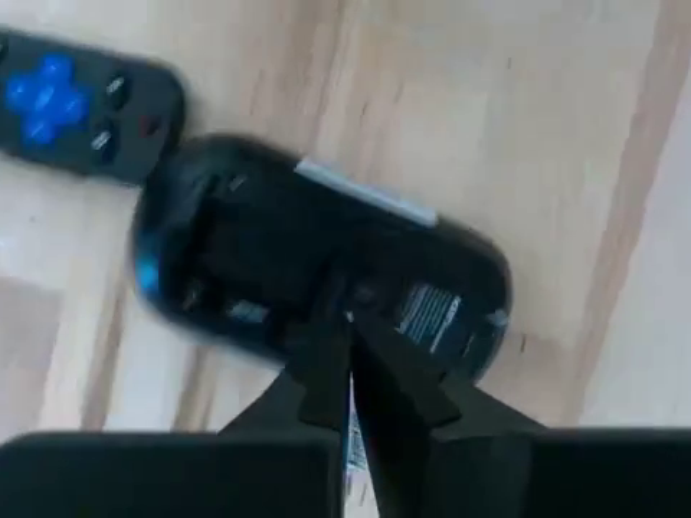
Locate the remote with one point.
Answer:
(7,89)

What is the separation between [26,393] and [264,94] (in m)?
0.141

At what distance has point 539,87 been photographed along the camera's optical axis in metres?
0.154

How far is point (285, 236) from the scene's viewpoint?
0.130m

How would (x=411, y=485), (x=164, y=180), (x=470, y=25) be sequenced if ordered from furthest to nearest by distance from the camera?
(x=470, y=25)
(x=164, y=180)
(x=411, y=485)

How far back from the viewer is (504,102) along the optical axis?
0.155 m

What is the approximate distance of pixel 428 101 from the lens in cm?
15.6

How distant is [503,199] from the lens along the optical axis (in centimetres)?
15.6

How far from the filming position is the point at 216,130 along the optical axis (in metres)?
0.158

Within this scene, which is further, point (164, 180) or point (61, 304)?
point (61, 304)

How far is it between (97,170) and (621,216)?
16.9 centimetres

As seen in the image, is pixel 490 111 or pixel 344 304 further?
pixel 490 111

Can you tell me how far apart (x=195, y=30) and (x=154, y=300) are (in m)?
0.096

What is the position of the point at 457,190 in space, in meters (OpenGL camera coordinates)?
(0.036, 0.022, -0.156)

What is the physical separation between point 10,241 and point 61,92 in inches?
2.40

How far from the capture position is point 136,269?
0.130 m

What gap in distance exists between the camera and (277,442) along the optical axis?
0.110 feet

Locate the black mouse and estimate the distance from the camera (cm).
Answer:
[315, 289], 13.1 cm

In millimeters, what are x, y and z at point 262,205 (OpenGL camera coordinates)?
(-23, 15, -128)
